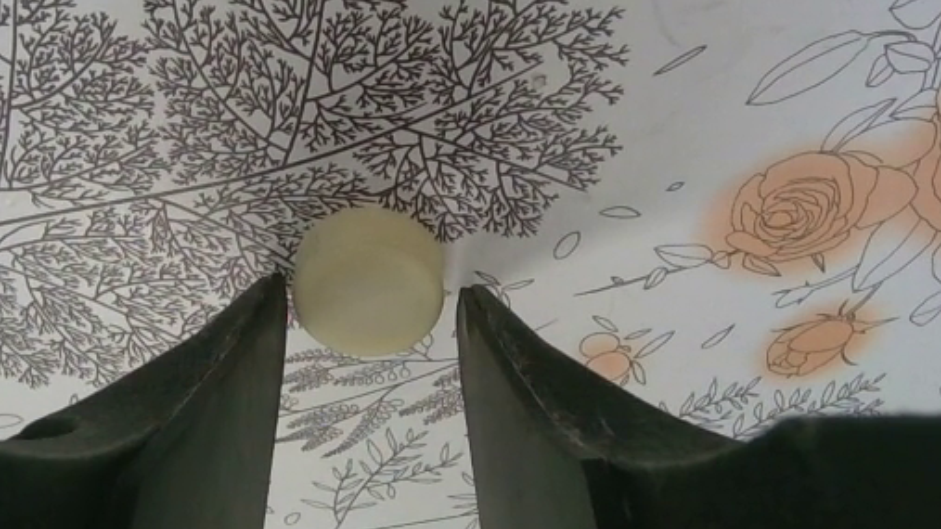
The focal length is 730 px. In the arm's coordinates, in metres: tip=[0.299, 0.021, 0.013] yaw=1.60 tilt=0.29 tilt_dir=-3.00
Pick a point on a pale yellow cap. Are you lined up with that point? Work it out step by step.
Pale yellow cap: pixel (368, 283)
Where the gripper would land: (370, 295)
Offset right in the image ≈ 0.000 m
Offset up in the image ≈ 0.009 m
Image right, in the arm's axes = (cos(yaw), sin(yaw)) = (cos(1.60), sin(1.60)) = (-0.029, 1.000)
Image up, in the arm's axes = (-sin(yaw), cos(yaw)) = (-1.000, -0.029)
Move = offset right · image right + offset up · image up = 0.000 · (-0.029, 1.000) + 0.009 · (-1.000, -0.029) = (-0.009, 0.000) m
New position = tip + move = (0.299, 0.021) + (-0.009, 0.000) = (0.290, 0.021) m
Distance to move = √((-0.009)² + 0.000²) = 0.009 m
Lined up (within 0.02 m)? 0.009 < 0.02, so yes
